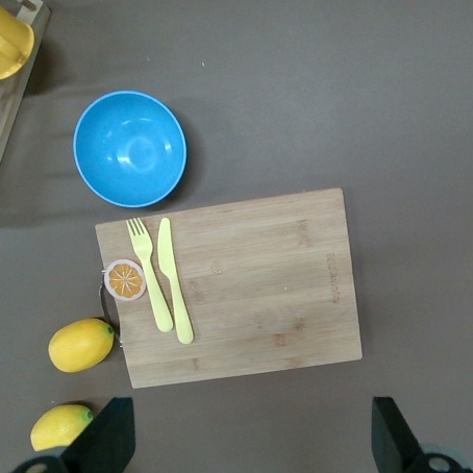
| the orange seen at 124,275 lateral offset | Left: 19.9 cm. |
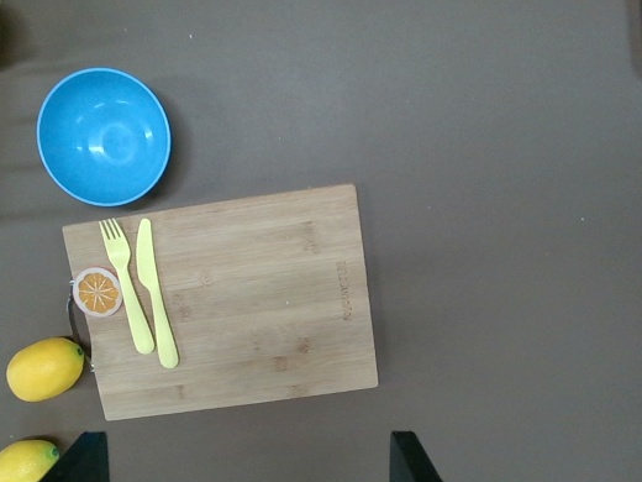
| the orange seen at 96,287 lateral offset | Left: 19.9 cm. |
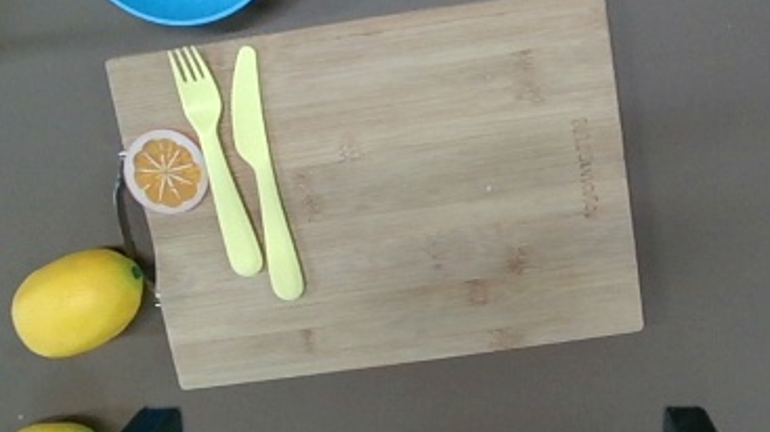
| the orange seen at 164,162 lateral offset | Left: 19.9 cm. |
